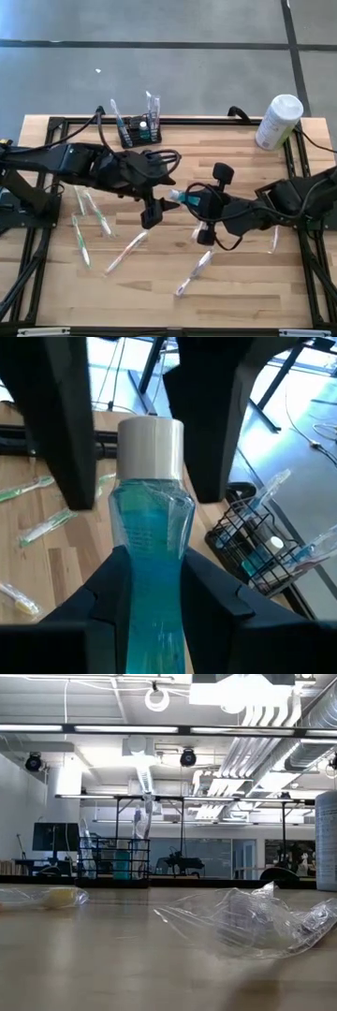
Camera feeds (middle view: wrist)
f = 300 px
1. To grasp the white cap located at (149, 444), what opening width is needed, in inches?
Around 0.8 inches.
